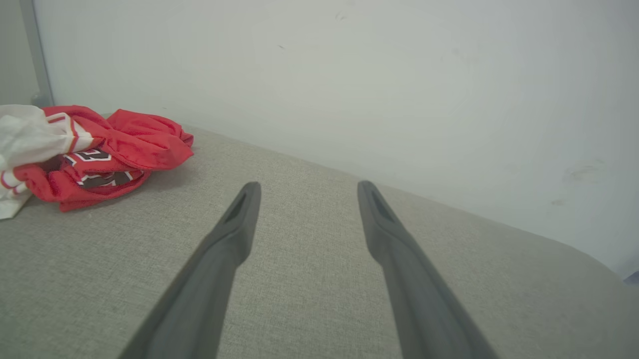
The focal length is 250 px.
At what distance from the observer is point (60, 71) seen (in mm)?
620

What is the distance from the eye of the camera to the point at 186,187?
0.307 metres

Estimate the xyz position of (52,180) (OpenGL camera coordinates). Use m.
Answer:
(-0.257, -0.008, -0.221)

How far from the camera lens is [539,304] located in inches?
12.33

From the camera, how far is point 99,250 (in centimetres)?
21.2

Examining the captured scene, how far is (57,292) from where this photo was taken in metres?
0.176

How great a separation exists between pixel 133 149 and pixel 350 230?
271mm

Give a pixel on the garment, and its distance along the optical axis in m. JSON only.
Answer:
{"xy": [95, 154], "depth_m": 0.238}

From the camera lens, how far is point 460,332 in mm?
50

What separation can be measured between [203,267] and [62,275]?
0.224 m

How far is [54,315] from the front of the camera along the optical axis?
0.164 meters

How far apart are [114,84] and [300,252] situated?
712mm

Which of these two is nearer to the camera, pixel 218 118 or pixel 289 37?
pixel 289 37

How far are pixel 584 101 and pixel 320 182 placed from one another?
0.668 m

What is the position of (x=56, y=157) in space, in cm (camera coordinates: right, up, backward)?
(-26.3, 1.4, -23.0)

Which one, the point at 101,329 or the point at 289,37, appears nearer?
the point at 101,329

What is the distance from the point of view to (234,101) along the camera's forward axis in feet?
2.031

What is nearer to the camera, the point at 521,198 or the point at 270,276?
the point at 270,276
